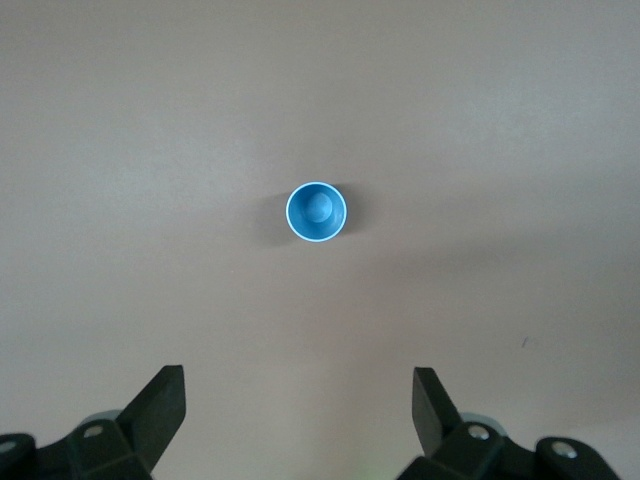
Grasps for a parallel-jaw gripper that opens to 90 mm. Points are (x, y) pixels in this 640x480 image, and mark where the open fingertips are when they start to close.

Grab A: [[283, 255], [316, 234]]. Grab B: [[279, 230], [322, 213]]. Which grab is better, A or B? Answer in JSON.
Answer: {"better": "B", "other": "finger_hits_object"}

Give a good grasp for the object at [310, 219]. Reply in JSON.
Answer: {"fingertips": [[283, 221], [341, 233]]}

